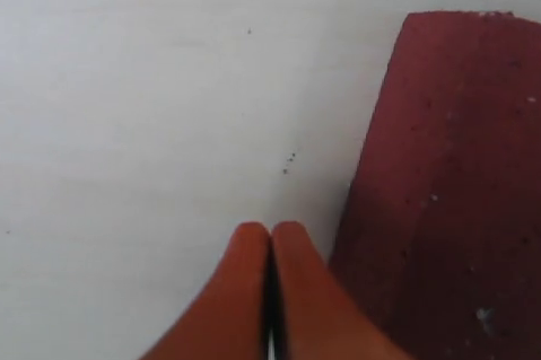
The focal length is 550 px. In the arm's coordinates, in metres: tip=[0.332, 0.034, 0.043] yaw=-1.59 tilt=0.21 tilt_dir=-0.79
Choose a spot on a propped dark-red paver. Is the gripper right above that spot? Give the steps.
Propped dark-red paver: pixel (482, 239)
Going straight down, the gripper lands at: (245, 189)
Gap right in the picture ≈ 0.048 m
Gap up in the picture ≈ 0.003 m
Picture right, in the arm's axes = (cos(yaw), sin(yaw)) = (cos(-1.59), sin(-1.59)) = (-0.019, -1.000)
Picture up, in the arm's axes = (-sin(yaw), cos(yaw)) = (1.000, -0.019)
Move = gap right × picture right + gap up × picture up = 0.048 × (-0.019, -1.000) + 0.003 × (1.000, -0.019) = (0.002, -0.048) m
Target = tip + move = (0.332, 0.034) + (0.002, -0.048) = (0.334, -0.014) m
Distance to move = √(0.002² + (-0.048)²) = 0.048 m
Lined up (within 0.02 m)? 0.048 ≥ 0.02, so no
